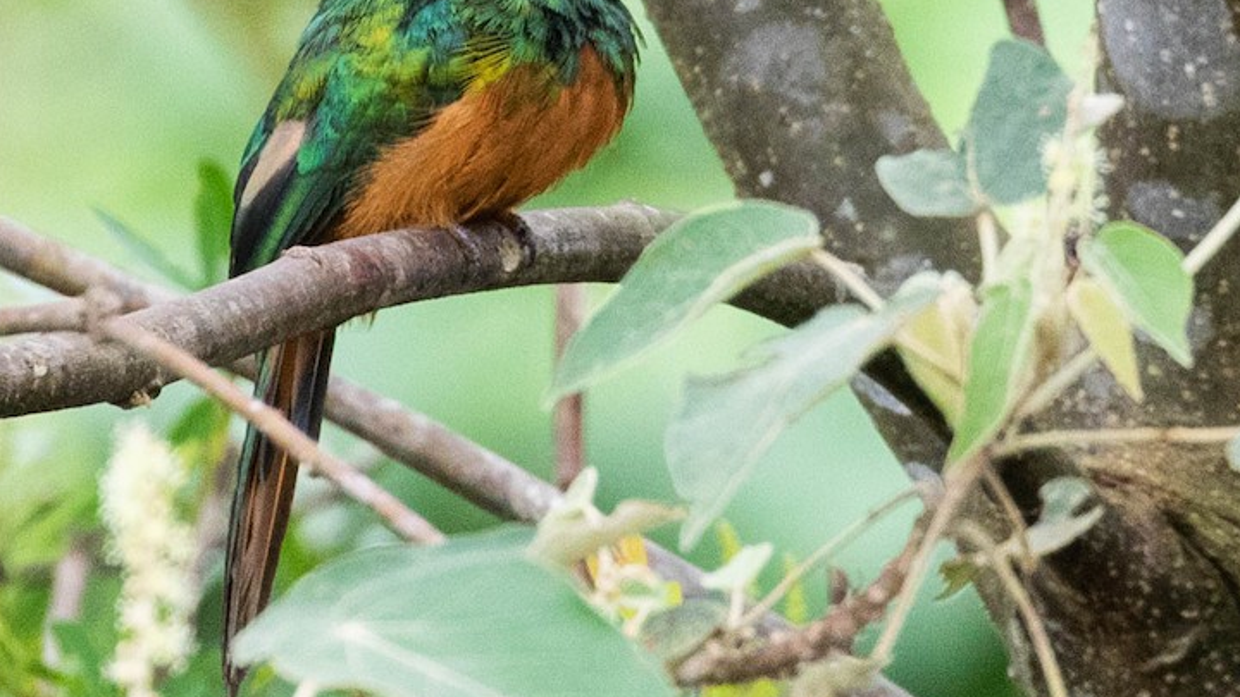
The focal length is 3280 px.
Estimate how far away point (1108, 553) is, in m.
0.839
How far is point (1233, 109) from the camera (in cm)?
85.9
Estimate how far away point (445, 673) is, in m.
0.584
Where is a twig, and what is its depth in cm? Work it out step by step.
Location: (272, 425)
Endpoints: (104, 322), (438, 541)
Apparent size = sqrt((438 - 104)^2 + (541 - 322)^2) = 399 px
Physical size: about 7.5 cm
Depth = focal length * physical size / apparent size = 3280 * 7.5 / 399 = 61.7 cm
